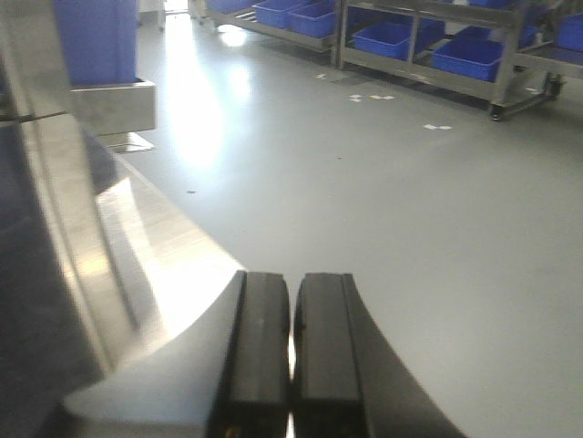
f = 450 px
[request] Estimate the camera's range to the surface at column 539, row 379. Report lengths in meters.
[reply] 1.147 m from the camera.
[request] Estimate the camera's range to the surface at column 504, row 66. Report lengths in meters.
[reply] 2.540 m from the camera.
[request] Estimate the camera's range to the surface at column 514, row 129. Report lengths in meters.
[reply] 2.542 m from the camera.
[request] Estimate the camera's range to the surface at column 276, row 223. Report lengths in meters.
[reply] 1.761 m from the camera.
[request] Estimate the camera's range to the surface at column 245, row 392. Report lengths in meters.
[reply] 0.076 m from the camera.
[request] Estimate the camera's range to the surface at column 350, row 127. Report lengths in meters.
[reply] 2.591 m from the camera.
